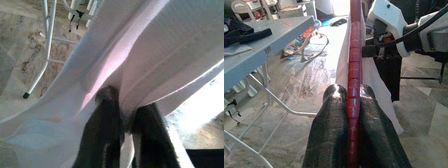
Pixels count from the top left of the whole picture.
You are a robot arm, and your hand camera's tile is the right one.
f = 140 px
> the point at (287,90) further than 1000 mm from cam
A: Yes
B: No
A: Yes
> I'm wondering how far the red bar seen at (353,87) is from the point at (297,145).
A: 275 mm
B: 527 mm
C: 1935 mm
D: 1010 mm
D: 1010 mm
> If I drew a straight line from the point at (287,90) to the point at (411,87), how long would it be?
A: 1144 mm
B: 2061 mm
A: 1144 mm
